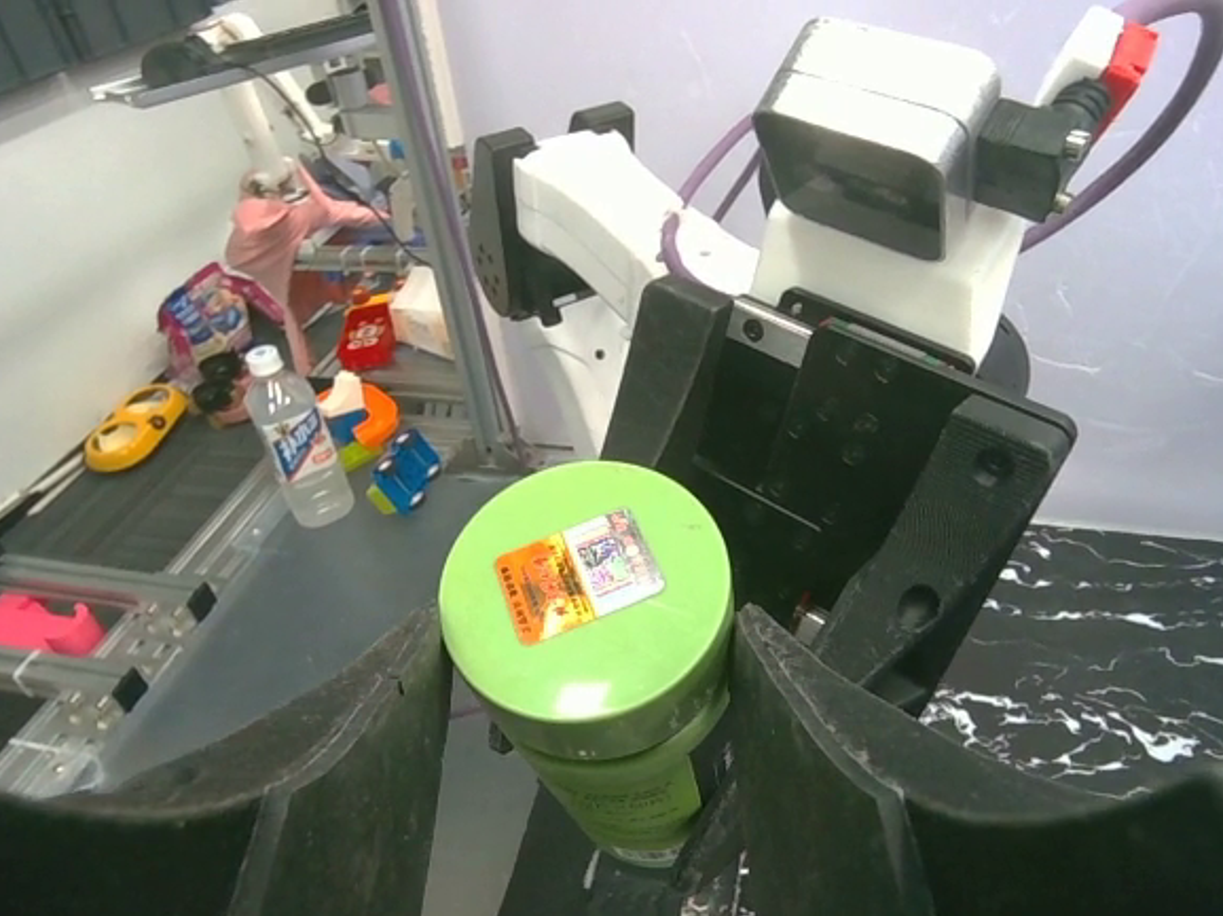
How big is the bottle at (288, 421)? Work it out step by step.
Real span: about 20.0 cm
Edge pixels: (256, 347), (332, 521)
Apparent span = sqrt((332 - 256)^2 + (521 - 347)^2) = 190 px
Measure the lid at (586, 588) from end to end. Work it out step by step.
Real span: about 5.1 cm
Edge pixels: (586, 462), (586, 758)
Apparent span = 758 - 462 = 296 px
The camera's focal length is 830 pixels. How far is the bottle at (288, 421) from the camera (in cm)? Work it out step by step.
Depth = focal length * real span / apparent span = 830 * 20.0 / 190 = 87.4 cm
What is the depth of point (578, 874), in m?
0.574
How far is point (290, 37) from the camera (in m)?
0.805
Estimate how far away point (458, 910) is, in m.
0.564
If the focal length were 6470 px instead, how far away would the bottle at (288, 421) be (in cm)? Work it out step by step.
Depth = focal length * real span / apparent span = 6470 * 20.0 / 190 = 681.1 cm
